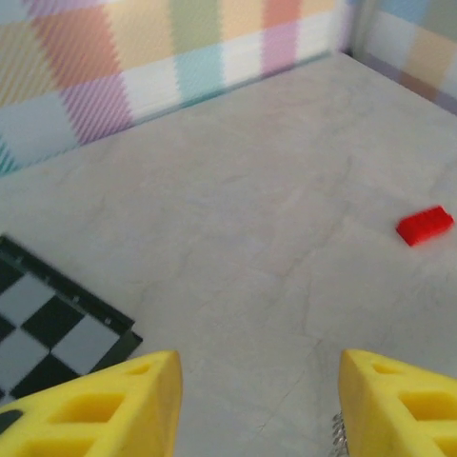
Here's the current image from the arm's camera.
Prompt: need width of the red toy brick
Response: 1.3 inches

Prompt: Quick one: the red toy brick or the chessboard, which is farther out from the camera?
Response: the red toy brick

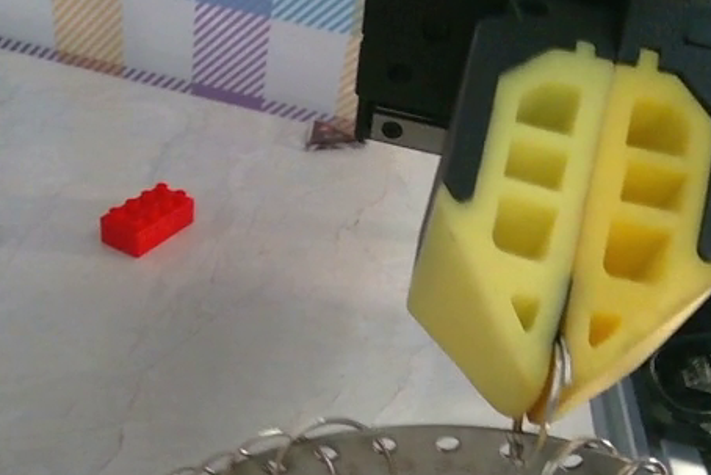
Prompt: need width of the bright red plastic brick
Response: 1.4 inches

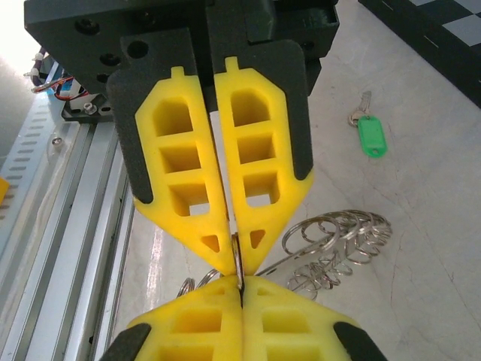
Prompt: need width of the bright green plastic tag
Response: 0.9 inches

